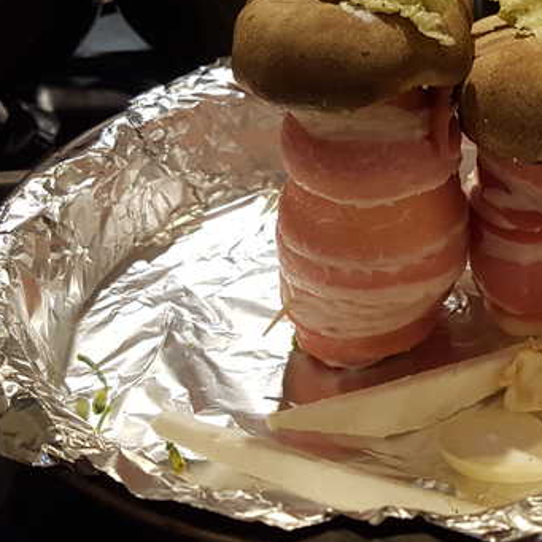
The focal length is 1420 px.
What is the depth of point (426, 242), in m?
0.39
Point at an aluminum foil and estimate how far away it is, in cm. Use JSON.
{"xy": [224, 344], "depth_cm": 42.0}
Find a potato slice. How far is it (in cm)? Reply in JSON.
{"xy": [302, 469], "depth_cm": 35.3}
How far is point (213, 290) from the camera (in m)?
0.44
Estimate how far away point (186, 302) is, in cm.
43.6
